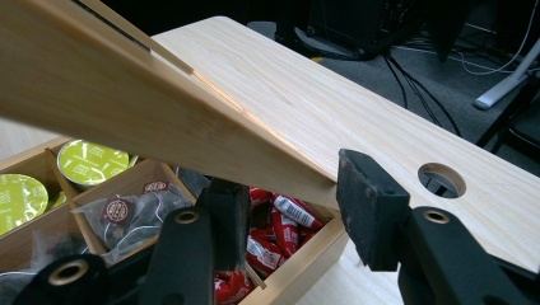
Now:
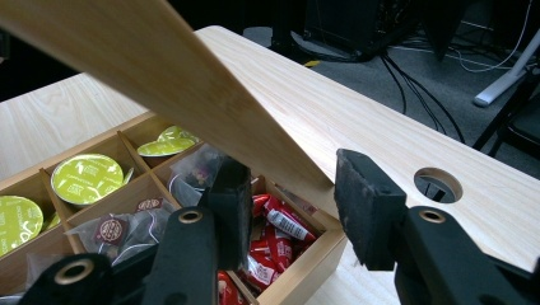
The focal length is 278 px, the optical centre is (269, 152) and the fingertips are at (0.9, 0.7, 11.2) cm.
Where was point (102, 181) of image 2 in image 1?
[108, 163]
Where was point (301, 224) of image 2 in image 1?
[308, 211]
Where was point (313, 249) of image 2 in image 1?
[320, 236]
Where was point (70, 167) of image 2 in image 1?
[76, 147]
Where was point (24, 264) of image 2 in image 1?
[30, 242]
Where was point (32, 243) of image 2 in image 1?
[37, 221]
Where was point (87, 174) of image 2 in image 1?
[93, 156]
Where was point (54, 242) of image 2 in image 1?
[59, 220]
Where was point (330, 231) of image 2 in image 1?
[337, 219]
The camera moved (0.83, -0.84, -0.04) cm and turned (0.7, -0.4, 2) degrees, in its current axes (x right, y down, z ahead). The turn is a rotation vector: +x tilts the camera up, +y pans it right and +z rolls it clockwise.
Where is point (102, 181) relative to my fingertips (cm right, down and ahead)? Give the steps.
In image 1: (108, 163)
Lens distortion: small
Corrected for the turn = (108, 163) rotated by (-0.7, 0.4, -2) degrees = (111, 172)
Disparity in x = 111 - 102 = 9 px, too small to triangulate
Depth by eye ≈ 24.7 cm
Right of the camera ≈ -15.0 cm
Down from the camera ≈ 2.6 cm
From the fingertips = (right, down, depth) - fingertips = (-15.0, 2.6, 24.7) - (0.9, 0.7, 11.2) = (-15.9, 1.9, 13.5) cm
Would the fingertips close on that exact spot? no
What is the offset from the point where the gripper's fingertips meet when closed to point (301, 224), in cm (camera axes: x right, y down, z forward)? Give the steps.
In image 1: (308, 211)
Lens distortion: small
Corrected for the turn = (308, 211) rotated by (-0.7, 0.4, -2) degrees = (312, 213)
Disparity in x = 312 - 301 = 11 px
Pixels from centre = 312 - 269 = 43 px
Depth = (focal length · move right - pixels from centre · move ahead) / disparity = (278 · 0.83 - 43 · (-0.04)) / 11 = (230.74 - (-1.72)) / 11 = 232.46 / 11 = 21.1 cm
Right of the camera = (x - centre x) · depth / focal length = (301 - 269) · 21.1 / 278 = 2.4 cm
Down from the camera = (y - centre y) · depth / focal length = (224 - 152) · 21.1 / 278 = 5.5 cm
From the fingertips = (right, down, depth) - fingertips = (2.4, 5.5, 21.1) - (0.9, 0.7, 11.2) = (1.5, 4.8, 9.9) cm
Would the fingertips close on that exact spot? no
